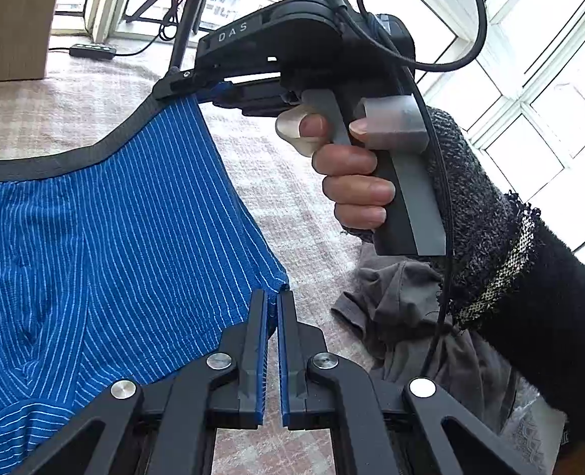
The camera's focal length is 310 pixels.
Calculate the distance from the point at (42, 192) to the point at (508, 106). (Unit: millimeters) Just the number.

1688

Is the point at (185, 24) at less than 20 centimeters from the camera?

No

